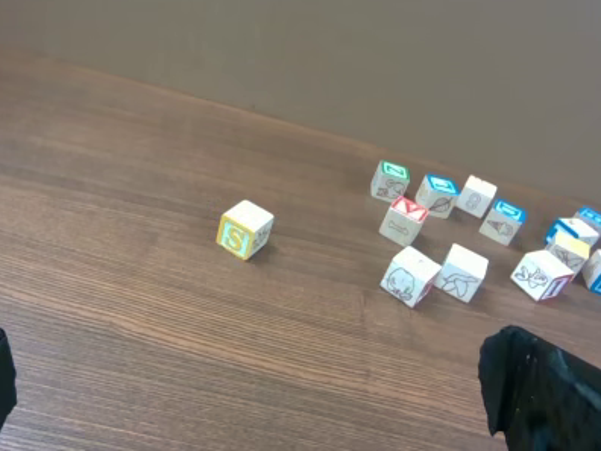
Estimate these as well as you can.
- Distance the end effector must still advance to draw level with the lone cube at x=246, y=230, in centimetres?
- About 24.3 centimetres, forward only.
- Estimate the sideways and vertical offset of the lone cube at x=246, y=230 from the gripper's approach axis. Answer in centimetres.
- Go 0.8 centimetres to the left and 12.4 centimetres down.
